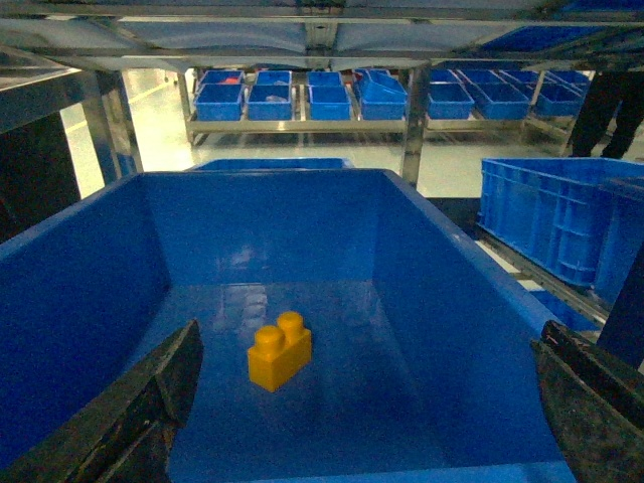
Can you tell me whether the surface at (x=22, y=378) or the yellow block @ (x=279, y=350) is closer to the camera?
1: the yellow block @ (x=279, y=350) 2: the surface at (x=22, y=378)
-> 2: the surface at (x=22, y=378)
For this image, determine the depth of the surface at (x=578, y=391).
1: 4.0 centimeters 2: 1.9 centimeters 3: 8.5 centimeters 4: 0.9 centimeters
-> 3: 8.5 centimeters
Estimate how far from the lens the surface at (x=198, y=304) is.
1: 84.7 centimeters 2: 131.2 centimeters 3: 54.7 centimeters
-> 3: 54.7 centimeters
